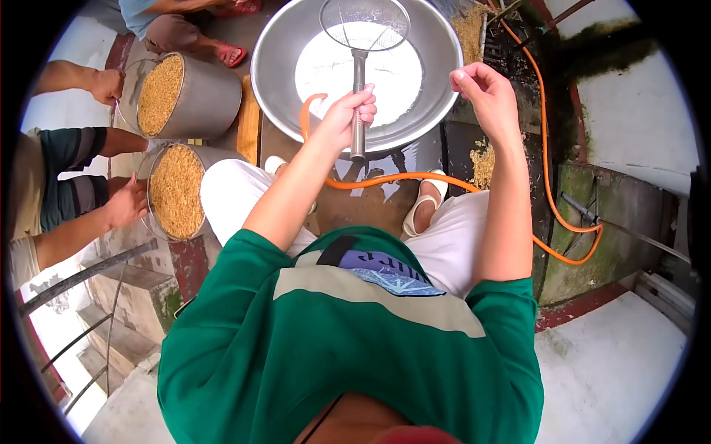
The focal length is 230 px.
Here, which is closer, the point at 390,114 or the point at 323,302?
the point at 323,302

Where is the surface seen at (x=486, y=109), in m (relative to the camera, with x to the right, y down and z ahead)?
(0.149, -0.131, 0.207)

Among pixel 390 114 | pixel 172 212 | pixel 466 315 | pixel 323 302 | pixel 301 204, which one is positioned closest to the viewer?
pixel 323 302

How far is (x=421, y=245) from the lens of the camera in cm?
41.6

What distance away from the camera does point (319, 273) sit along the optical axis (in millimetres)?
253

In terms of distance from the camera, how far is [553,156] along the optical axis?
0.673 metres

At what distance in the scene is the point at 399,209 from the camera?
817 mm

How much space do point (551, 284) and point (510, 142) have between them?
1.039m

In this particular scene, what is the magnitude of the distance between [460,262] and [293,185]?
298 mm

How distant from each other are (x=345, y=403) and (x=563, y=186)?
3.611 ft

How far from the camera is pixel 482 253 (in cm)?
30.0

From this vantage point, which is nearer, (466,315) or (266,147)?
(466,315)

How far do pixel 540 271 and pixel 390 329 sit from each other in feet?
3.468

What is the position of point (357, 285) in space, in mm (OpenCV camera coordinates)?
(1, 66, 237)

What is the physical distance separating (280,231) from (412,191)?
0.574 m

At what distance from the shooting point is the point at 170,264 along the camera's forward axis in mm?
649

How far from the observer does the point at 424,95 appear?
0.664m

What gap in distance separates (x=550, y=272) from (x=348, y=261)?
105.4 centimetres

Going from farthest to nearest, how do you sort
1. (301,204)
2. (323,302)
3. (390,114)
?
(390,114) → (301,204) → (323,302)

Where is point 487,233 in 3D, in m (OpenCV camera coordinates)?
(0.185, 0.015, 0.286)

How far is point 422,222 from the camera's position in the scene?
0.685 meters

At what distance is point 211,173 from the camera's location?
1.166 ft

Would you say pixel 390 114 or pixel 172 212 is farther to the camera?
pixel 390 114
